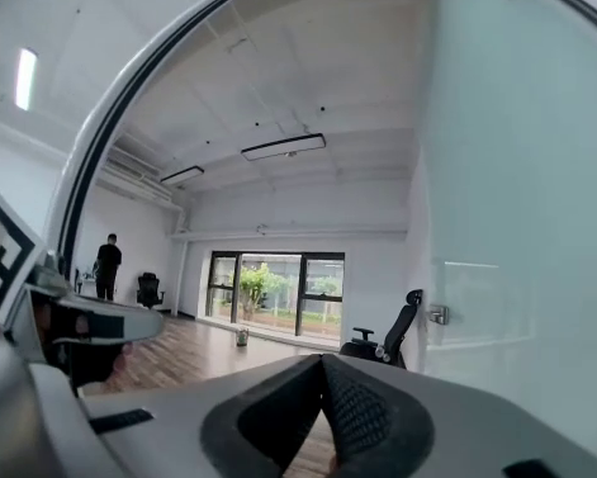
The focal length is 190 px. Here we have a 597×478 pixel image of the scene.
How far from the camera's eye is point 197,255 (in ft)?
15.904

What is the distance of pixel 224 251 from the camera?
4.863 metres

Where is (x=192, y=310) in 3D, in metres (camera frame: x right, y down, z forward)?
(-2.810, 1.775, 4.482)

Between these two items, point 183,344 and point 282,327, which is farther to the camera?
point 282,327

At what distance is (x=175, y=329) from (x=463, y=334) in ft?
14.723

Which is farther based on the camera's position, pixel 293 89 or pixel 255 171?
pixel 255 171

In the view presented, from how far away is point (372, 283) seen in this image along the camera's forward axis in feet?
9.733

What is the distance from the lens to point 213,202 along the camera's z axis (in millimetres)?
4938

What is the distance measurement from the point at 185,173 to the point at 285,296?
3.083m

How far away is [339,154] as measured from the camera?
3147 mm

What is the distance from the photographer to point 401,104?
2.049 metres

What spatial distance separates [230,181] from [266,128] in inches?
77.18

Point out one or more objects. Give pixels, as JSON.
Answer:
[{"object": "door", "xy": [546, 260]}, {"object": "person", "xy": [108, 265]}]

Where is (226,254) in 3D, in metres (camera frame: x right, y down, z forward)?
(-1.882, 0.371, 4.854)

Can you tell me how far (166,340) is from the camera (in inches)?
103.93

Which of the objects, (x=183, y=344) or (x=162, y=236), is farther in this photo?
(x=162, y=236)

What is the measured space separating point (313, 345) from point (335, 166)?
3.316 m

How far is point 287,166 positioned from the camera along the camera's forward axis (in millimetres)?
3708
